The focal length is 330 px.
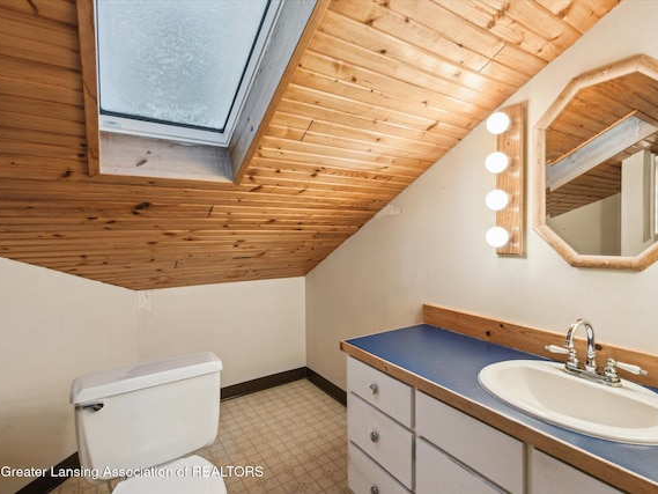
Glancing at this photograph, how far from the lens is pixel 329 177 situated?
1747mm

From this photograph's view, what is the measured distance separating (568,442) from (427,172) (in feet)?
4.67

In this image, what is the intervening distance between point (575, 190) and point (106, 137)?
6.46 feet

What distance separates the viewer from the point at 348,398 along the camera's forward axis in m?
1.58

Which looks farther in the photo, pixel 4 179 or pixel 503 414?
pixel 4 179

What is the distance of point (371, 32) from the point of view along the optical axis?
1.08m

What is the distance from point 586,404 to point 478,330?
533 mm

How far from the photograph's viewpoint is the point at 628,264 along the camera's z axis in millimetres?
1170

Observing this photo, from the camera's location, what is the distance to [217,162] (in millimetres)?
1615

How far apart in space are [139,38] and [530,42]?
151 centimetres

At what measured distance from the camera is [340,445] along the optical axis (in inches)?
83.8

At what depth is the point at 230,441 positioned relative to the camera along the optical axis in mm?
2214

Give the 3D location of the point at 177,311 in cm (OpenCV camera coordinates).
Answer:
(-116, 50, 256)

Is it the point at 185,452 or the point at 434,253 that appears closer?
the point at 185,452

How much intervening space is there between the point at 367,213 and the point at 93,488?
2.22 m

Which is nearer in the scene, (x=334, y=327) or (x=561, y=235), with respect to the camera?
(x=561, y=235)

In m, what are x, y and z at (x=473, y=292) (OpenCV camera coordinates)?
(0.74, 0.23, 1.69)

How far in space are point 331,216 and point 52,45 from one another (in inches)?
60.0

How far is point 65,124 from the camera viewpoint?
111 centimetres

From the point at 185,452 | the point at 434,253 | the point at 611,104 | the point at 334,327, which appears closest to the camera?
the point at 611,104

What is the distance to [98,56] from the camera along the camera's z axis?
131cm

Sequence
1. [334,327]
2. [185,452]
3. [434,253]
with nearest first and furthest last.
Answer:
1. [185,452]
2. [434,253]
3. [334,327]

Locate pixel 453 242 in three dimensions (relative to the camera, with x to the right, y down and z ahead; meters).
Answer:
(0.68, -0.03, 1.78)
